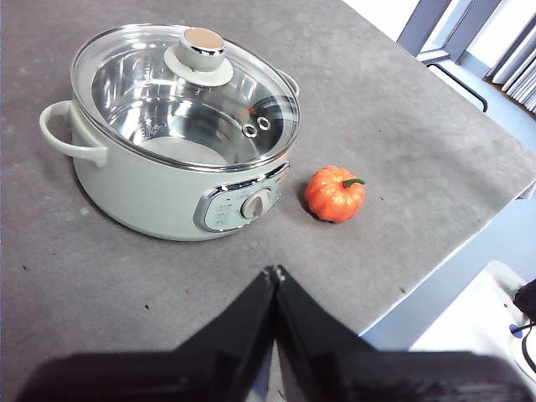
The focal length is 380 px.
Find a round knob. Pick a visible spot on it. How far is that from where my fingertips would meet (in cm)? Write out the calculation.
Where the fingertips would meet: at (273, 278), depth ~ 13.3 cm
Round knob: at (255, 205), depth ~ 39.7 cm
Forward = object depth - fingertip depth = 39.7 - 13.3 = 26.4 cm
Right of the fingertips ~ -1.9 cm
Down from the fingertips ~ -2.2 cm
Distance = sqrt(forward**2 + right**2 + down**2) = sqrt(26.4**2 + (-1.9)**2 + (-2.2)**2) = 26.6 cm
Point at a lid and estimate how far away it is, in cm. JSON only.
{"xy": [224, 116], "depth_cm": 50.9}
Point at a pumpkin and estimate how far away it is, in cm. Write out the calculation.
Position in the image: (333, 192)
Opposite edges: (309, 182), (359, 207)
Apparent span = sqrt((359 - 309)**2 + (207 - 182)**2) = 56 px
Real span ~ 7.8 cm
Distance from the camera = focal length * real span / apparent span = 380 * 7.8 / 56 = 52.9 cm
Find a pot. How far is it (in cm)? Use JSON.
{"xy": [185, 121], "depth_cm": 52.0}
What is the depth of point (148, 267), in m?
0.418
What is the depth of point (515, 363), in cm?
47.2
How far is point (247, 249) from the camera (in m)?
0.468
